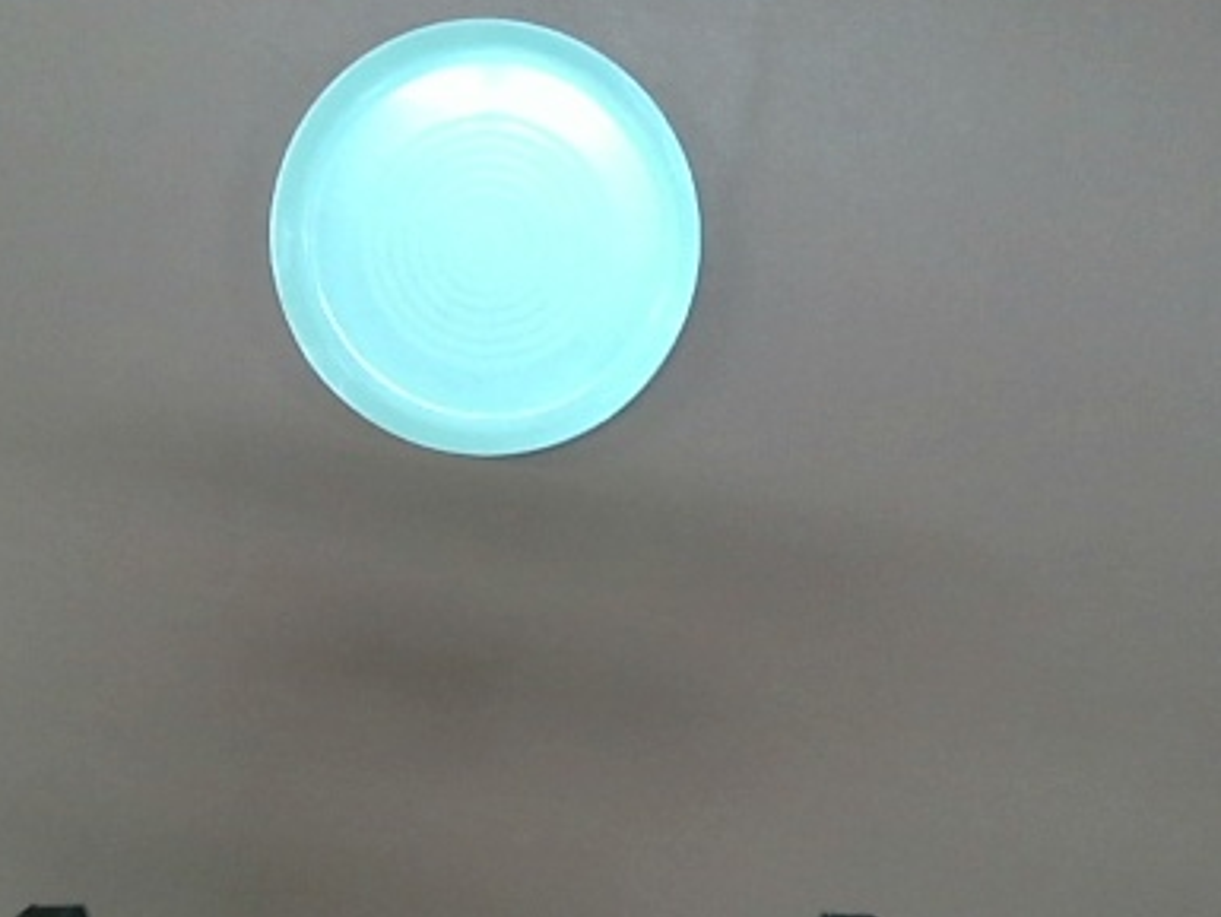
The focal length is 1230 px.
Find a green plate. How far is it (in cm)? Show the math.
Pixel: (486, 236)
Edges: (486, 20), (486, 455)
Size in the image = 455 - 20 = 435 px
Actual size ≈ 18.7 cm
Distance from the camera = focal length * actual size / size in the image = 1230 * 18.7 / 435 = 52.9 cm
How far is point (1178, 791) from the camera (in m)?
0.581
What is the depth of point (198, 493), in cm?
56.7
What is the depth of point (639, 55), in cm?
52.4
